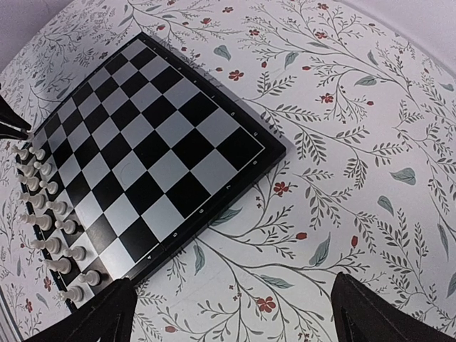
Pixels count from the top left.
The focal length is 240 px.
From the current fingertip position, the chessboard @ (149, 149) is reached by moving 8.0cm left, 0.4cm up and 16.0cm forward.
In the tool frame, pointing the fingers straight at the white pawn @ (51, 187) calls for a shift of 21.3cm left and 3.3cm down.
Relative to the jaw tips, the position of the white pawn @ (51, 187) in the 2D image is higher.
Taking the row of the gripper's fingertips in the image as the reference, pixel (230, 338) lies below it.
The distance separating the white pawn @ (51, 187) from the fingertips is 25.9cm.
